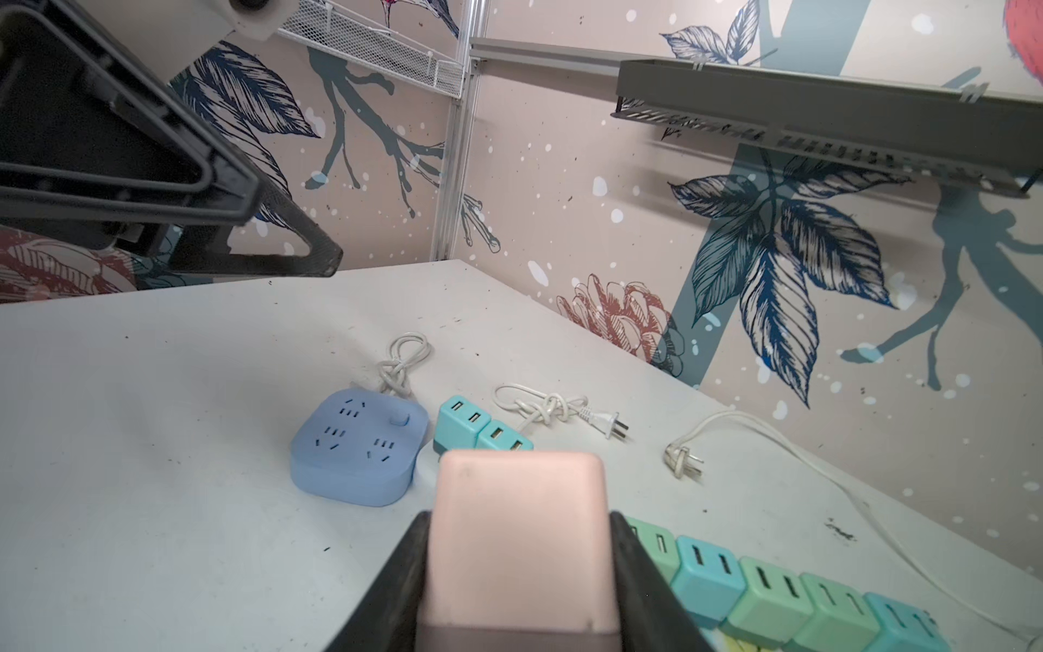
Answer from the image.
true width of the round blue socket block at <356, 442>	3.9 inches
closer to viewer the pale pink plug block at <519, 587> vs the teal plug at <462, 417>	The pale pink plug block
